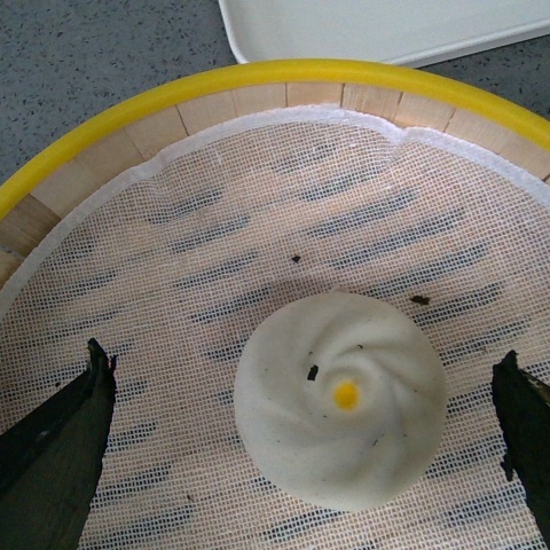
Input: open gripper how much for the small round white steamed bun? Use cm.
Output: 5.3 centimeters
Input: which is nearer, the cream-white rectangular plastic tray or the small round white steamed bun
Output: The small round white steamed bun
